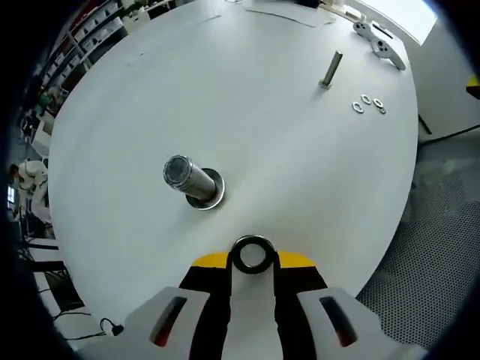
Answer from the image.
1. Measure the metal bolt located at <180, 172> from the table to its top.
approximately 0.067 m
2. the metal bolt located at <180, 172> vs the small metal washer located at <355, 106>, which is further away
the small metal washer
